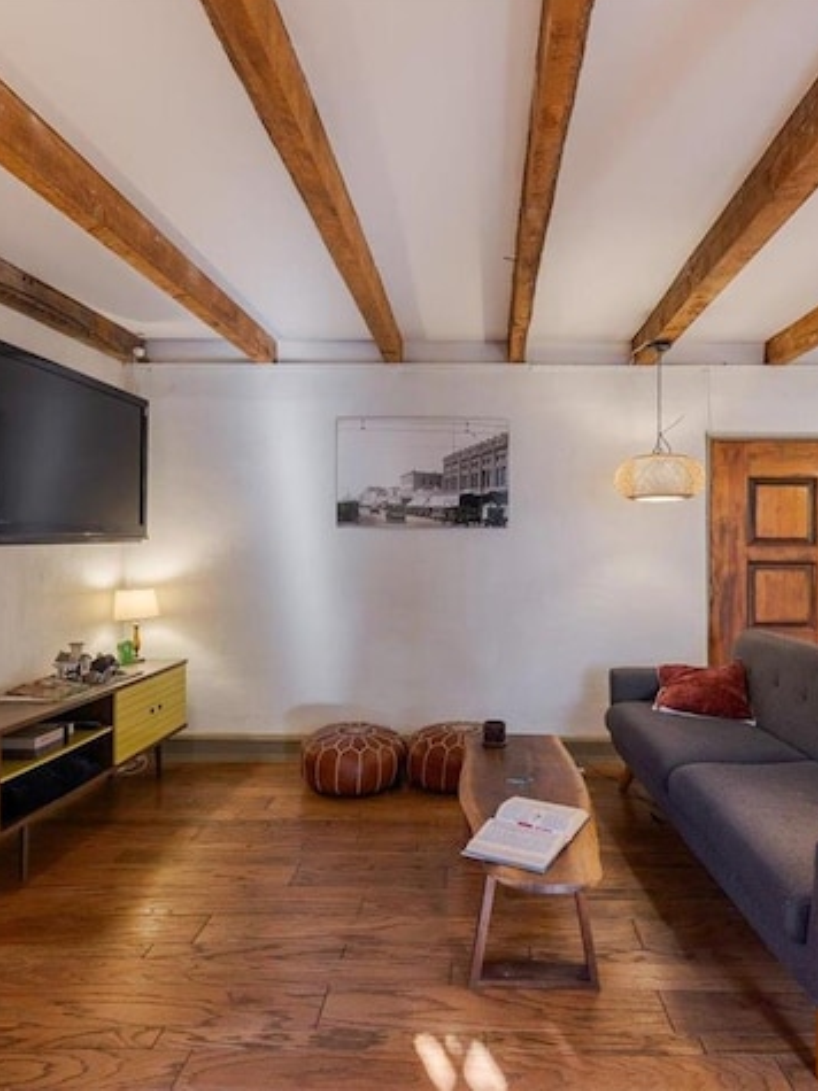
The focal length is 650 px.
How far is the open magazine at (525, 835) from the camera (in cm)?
205.1
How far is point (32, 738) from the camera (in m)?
2.744
